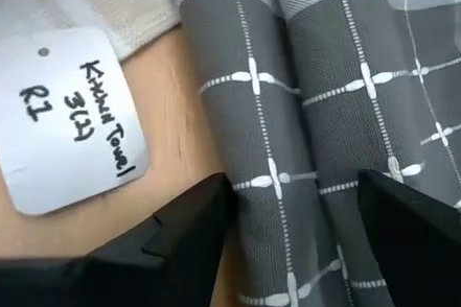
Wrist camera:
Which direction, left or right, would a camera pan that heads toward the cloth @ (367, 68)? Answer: Right.
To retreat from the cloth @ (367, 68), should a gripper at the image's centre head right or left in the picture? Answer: Left.
